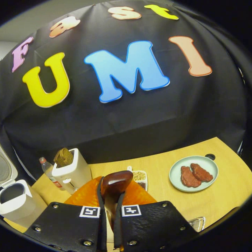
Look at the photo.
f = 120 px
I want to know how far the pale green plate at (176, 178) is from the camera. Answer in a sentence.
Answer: Along the camera's viewing axis, the pale green plate at (176, 178) is 0.345m out.
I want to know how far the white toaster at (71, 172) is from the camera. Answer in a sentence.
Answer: Along the camera's viewing axis, the white toaster at (71, 172) is 0.342m out.
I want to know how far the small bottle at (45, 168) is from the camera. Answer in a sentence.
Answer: Along the camera's viewing axis, the small bottle at (45, 168) is 0.350m out.
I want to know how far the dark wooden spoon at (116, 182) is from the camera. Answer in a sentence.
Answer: Along the camera's viewing axis, the dark wooden spoon at (116, 182) is 0.084m out.
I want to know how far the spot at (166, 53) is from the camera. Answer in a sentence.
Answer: Along the camera's viewing axis, the spot at (166, 53) is 0.406m out.
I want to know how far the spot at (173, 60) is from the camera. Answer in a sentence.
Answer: Along the camera's viewing axis, the spot at (173, 60) is 0.415m out.
